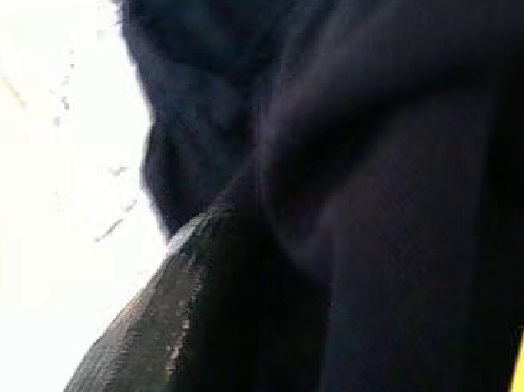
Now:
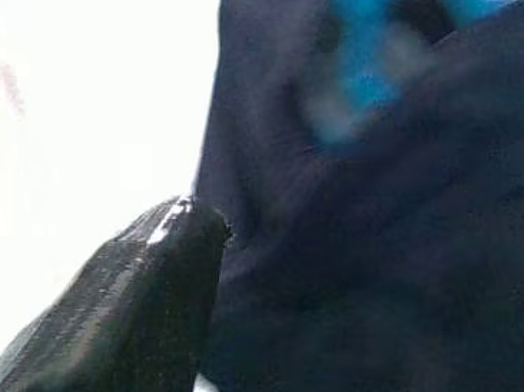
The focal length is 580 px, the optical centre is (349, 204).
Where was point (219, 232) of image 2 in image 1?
on the gripper
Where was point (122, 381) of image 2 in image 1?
on the gripper
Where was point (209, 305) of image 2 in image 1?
on the gripper
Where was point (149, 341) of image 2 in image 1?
on the gripper
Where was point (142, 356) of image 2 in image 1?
on the gripper
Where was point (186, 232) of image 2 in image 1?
on the gripper
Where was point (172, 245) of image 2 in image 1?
on the gripper
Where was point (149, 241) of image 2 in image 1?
on the gripper
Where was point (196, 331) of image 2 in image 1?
on the gripper
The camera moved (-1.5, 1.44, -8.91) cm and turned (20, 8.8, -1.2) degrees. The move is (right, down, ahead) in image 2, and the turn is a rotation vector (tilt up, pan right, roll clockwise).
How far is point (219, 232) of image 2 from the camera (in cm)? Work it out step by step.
In image 1: it moves with the camera, so can't triangulate
Depth by eye: about 9.8 cm
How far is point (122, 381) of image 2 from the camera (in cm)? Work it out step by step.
In image 1: it moves with the camera, so can't triangulate
Depth by eye: about 6.4 cm
